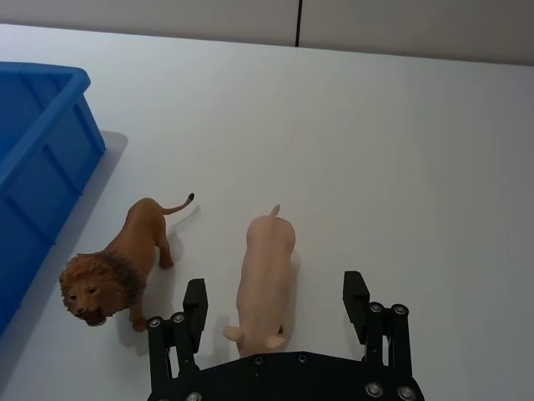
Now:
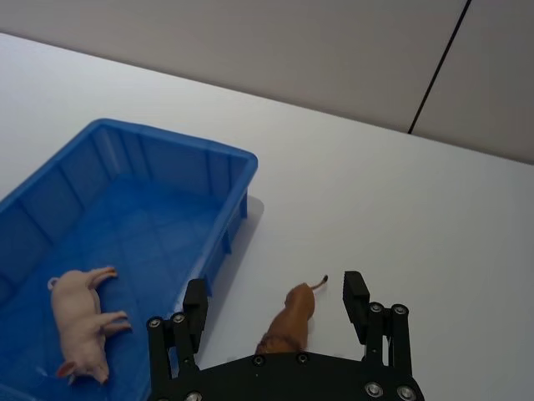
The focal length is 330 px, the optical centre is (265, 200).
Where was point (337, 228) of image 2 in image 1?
[213, 148]
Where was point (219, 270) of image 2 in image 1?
[66, 215]
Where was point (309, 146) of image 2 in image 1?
[183, 73]
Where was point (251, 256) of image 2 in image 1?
[109, 194]
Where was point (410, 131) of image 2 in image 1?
[296, 44]
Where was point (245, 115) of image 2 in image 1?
[108, 53]
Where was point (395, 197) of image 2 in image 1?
[279, 108]
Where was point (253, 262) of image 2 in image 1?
[111, 200]
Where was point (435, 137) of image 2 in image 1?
[322, 46]
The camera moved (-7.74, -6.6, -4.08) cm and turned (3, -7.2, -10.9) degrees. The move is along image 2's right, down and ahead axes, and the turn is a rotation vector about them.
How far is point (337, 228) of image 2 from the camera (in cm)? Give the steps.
Same point in image 1: (213, 148)
Lens distortion: small
With the camera's turn undone = (213, 148) rotated by (-3, 7.2, 10.9) degrees = (264, 161)
Parallax in x = 264 − 337 = -73 px
Pixels from centre = 264 − 265 = -1 px
Depth = (focal length × move right − pixels from centre × move ahead) ÷ parallax = (330 × (-7.74) − (-1) × (-4.08)) ÷ (-73) = (-2554.2 − 4.08) ÷ (-73) = -2558.28 ÷ (-73) = 35.0 cm
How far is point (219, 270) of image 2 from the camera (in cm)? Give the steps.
Same point in image 1: (66, 215)
Lens distortion: small
With the camera's turn undone = (66, 215) rotated by (-3, 7.2, 10.9) degrees = (118, 199)
Parallax in x = 118 − 219 = -101 px
Pixels from centre = 118 − 265 = -147 px
Depth = (focal length × move right − pixels from centre × move ahead) ÷ parallax = (330 × (-7.74) − (-147) × (-4.08)) ÷ (-101) = (-2554.2 − 599.76) ÷ (-101) = -3153.96 ÷ (-101) = 31.2 cm
